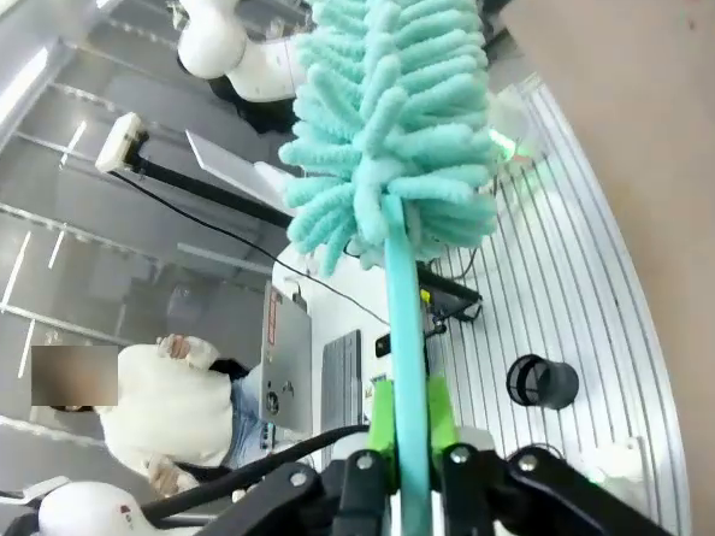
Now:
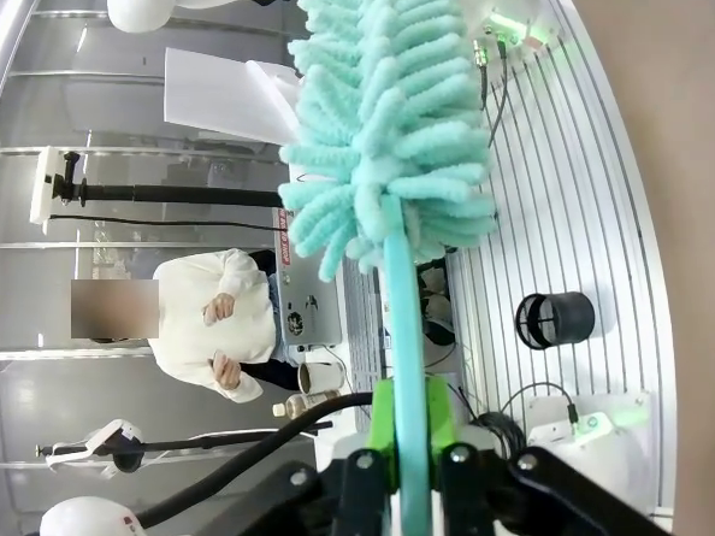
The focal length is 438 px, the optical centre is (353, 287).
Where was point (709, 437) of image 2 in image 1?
[704, 452]
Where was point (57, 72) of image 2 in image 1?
[56, 147]
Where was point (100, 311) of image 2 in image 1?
[60, 373]
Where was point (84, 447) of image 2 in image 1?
[21, 494]
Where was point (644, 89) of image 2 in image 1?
[619, 177]
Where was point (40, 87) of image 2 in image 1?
[37, 159]
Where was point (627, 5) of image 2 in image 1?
[606, 114]
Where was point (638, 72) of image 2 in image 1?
[614, 165]
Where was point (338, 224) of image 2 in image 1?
moved
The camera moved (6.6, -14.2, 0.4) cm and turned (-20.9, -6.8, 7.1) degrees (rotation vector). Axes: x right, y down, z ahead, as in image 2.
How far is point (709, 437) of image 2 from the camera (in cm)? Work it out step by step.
Match in image 1: (704, 452)
Lens distortion: too large to triangulate
Depth by eye ≈ 30.7 cm
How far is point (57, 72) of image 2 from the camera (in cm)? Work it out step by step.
Match in image 1: (56, 147)
Lens distortion: too large to triangulate
Depth by eye ≈ 232.8 cm
